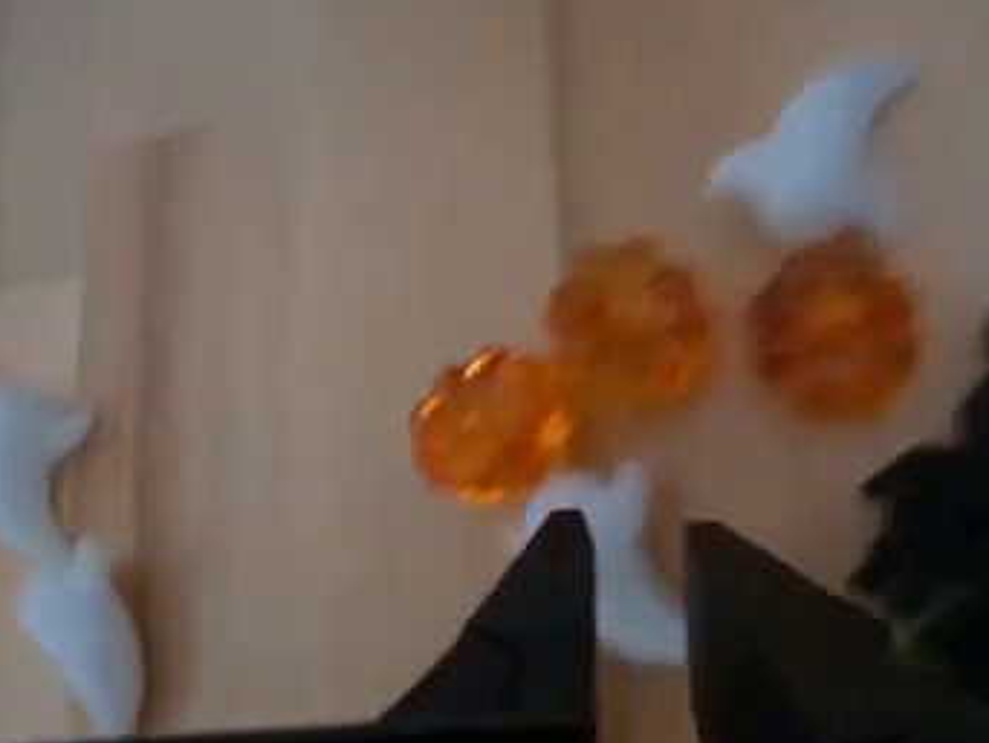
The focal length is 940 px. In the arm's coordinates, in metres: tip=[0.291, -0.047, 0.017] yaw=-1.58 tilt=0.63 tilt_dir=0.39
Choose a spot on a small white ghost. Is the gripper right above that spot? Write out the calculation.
Small white ghost: pixel (620, 521)
Where the gripper would land: (719, 579)
Error right in the picture ≈ -0.012 m
Error up in the picture ≈ 0.008 m
Picture right, in the arm's axes = (cos(yaw), sin(yaw)) = (cos(-1.58), sin(-1.58)) = (-0.009, -1.000)
Picture up, in the arm's axes = (-sin(yaw), cos(yaw)) = (1.000, -0.009)
Move = error right * picture right + error up * picture up = -0.012 * (-0.009, -1.000) + 0.008 * (1.000, -0.009) = (0.008, 0.012) m
Target = tip + move = (0.291, -0.047) + (0.008, 0.012) = (0.299, -0.035) m
Length of the move = sqrt(0.008^2 + 0.012^2) = 0.014 m
Lined up (within 0.02 m)? 0.014 < 0.02, so yes
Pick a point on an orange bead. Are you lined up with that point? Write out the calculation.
Orange bead: pixel (501, 423)
Where the gripper would land: (719, 579)
Error right in the picture ≈ -0.027 m
Error up in the picture ≈ 0.022 m
Picture right, in the arm's axes = (cos(yaw), sin(yaw)) = (cos(-1.58), sin(-1.58)) = (-0.009, -1.000)
Picture up, in the arm's axes = (-sin(yaw), cos(yaw)) = (1.000, -0.009)
Move = error right * picture right + error up * picture up = -0.027 * (-0.009, -1.000) + 0.022 * (1.000, -0.009) = (0.022, 0.027) m
Target = tip + move = (0.291, -0.047) + (0.022, 0.027) = (0.313, -0.020) m
Length of the move = sqrt(0.022^2 + 0.027^2) = 0.035 m
Lined up (within 0.02 m)? 0.035 >= 0.02, so no
